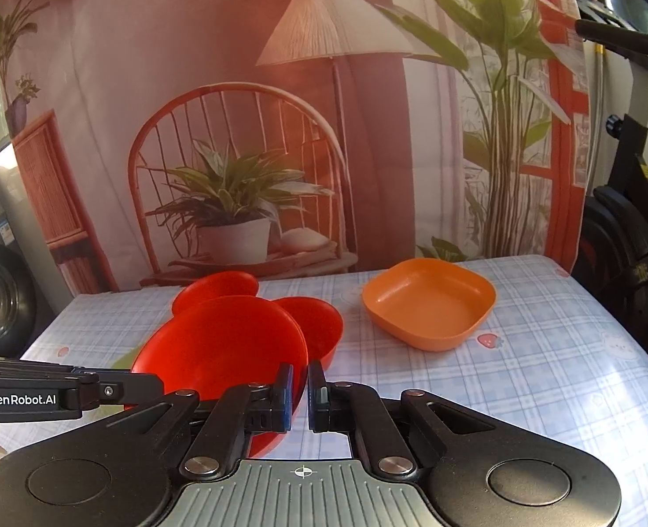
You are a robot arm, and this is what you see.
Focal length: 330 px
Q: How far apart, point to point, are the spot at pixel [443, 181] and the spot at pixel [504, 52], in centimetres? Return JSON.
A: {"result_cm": 27.4}
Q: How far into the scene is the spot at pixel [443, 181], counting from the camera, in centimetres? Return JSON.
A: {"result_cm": 54.6}
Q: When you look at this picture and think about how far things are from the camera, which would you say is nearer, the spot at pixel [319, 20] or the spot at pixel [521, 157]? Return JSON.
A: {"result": "spot at pixel [319, 20]"}
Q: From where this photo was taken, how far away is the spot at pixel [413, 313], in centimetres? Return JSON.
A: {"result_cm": 39.3}
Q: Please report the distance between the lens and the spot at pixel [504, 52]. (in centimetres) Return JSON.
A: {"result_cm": 41.2}
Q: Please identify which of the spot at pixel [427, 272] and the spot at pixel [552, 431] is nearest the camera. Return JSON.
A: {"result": "spot at pixel [552, 431]"}
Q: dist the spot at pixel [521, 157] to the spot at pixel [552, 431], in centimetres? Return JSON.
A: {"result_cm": 47.1}
